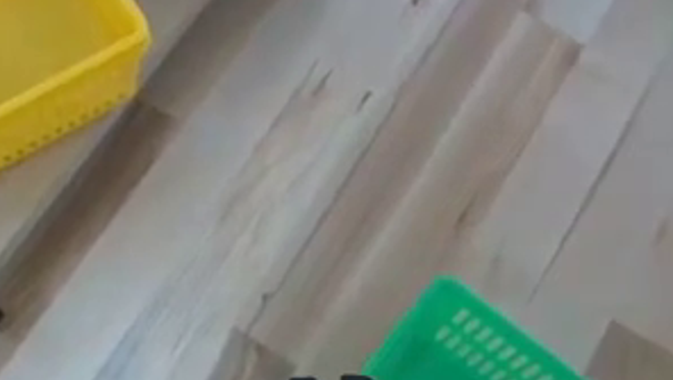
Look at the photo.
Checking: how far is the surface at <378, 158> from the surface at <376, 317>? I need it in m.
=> 0.094 m
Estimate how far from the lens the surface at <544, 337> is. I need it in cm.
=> 40.8 cm
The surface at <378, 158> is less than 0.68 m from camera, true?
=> yes
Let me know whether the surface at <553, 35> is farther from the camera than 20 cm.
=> yes
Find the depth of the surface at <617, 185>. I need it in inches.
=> 17.6 in
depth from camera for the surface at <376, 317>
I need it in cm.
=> 40.1 cm
